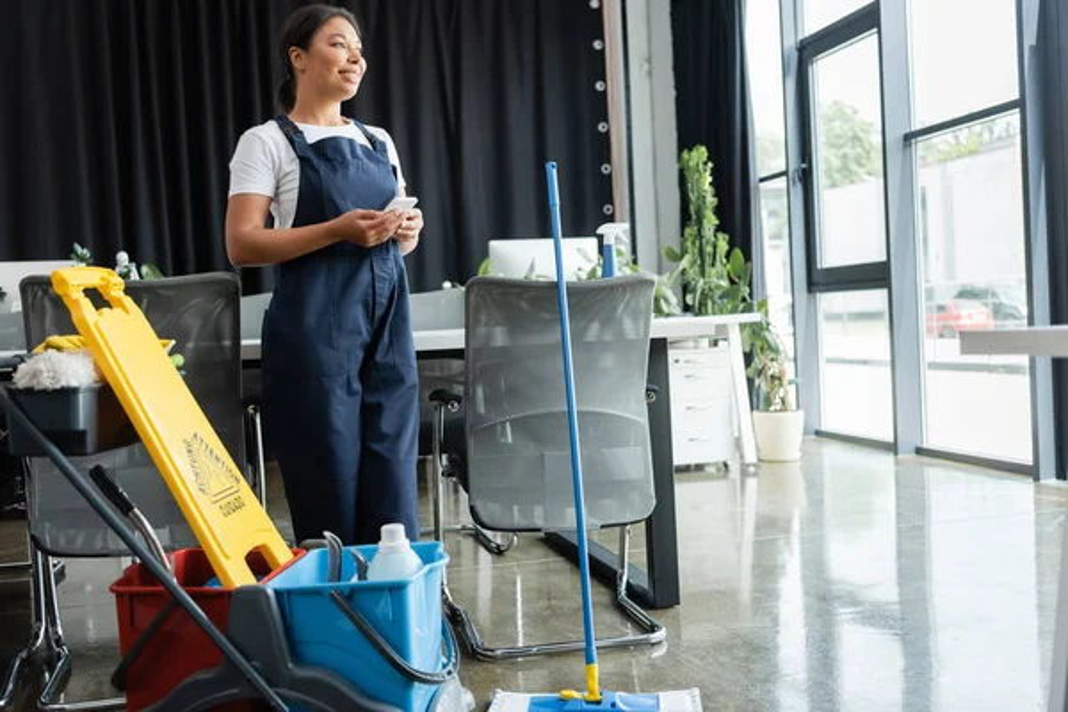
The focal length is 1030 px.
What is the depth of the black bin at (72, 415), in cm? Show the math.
Edges: (8, 433), (134, 429)
Physical size ≈ 16.7 cm
Apparent size = √((134 − 8)² + (433 − 429)²) = 126 px
Distance from the camera = focal length × physical size ÷ apparent size = 1030 × 16.7 ÷ 126 = 136.5 cm
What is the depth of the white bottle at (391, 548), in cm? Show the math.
Edges: (394, 523), (394, 580)
Physical size ≈ 8.2 cm
Apparent size = 580 − 523 = 57 px
Distance from the camera = focal length × physical size ÷ apparent size = 1030 × 8.2 ÷ 57 = 148.2 cm
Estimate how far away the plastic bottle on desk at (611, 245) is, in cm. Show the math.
Edges: (610, 222), (616, 276)
Physical size ≈ 13.5 cm
Apparent size = √((616 − 610)² + (276 − 222)²) = 54 px
Distance from the camera = focal length × physical size ÷ apparent size = 1030 × 13.5 ÷ 54 = 257.5 cm
